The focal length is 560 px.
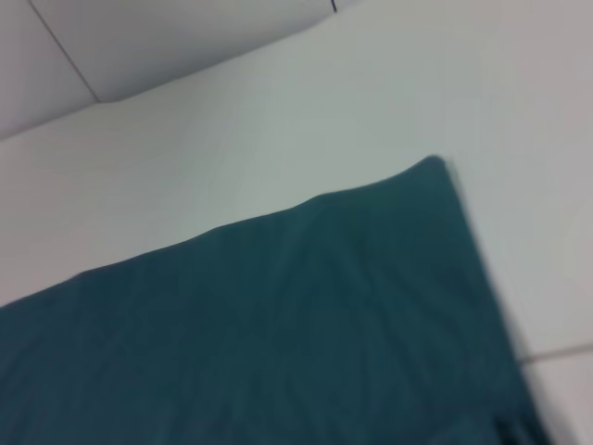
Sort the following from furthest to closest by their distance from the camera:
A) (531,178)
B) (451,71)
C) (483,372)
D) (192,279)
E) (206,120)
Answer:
(206,120) → (451,71) → (192,279) → (531,178) → (483,372)

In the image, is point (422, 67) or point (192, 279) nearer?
point (192, 279)

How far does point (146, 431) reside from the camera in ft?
1.240

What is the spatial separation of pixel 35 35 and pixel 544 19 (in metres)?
0.658

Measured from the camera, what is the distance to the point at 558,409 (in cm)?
28.7

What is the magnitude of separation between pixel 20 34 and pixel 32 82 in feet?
0.252

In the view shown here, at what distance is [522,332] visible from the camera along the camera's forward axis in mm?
325

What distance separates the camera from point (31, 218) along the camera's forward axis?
0.682m

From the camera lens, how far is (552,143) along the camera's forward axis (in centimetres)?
42.8

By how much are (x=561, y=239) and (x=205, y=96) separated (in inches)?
20.51

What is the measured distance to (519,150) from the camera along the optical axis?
0.436m

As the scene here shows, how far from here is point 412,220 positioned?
16.68 inches

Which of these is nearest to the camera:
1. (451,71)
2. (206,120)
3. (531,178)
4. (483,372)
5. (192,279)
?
(483,372)

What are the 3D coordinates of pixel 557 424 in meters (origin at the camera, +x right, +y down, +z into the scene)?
(0.127, 0.099, 0.282)

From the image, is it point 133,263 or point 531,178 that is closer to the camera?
point 531,178

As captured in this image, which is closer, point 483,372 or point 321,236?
point 483,372

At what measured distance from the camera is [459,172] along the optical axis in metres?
0.444

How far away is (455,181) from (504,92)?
118 millimetres

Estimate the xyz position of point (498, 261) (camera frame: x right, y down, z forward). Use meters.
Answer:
(0.128, 0.024, 0.367)

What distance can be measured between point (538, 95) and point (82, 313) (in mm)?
438

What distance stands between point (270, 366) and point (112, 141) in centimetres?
49.5

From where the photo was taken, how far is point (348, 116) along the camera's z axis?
1.877ft

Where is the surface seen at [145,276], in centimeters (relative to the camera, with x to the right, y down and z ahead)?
(-14.1, 4.7, 50.5)
